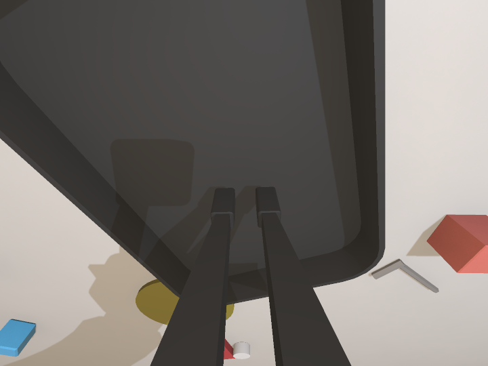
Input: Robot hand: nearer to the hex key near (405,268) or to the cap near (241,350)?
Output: the hex key
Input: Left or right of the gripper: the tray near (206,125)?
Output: left
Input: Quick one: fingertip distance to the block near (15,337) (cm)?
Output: about 31.9 cm
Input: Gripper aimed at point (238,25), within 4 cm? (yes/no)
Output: no
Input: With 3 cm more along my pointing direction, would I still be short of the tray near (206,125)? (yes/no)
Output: no
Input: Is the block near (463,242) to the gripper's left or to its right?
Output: right
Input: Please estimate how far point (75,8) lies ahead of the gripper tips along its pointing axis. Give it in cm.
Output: about 1.5 cm
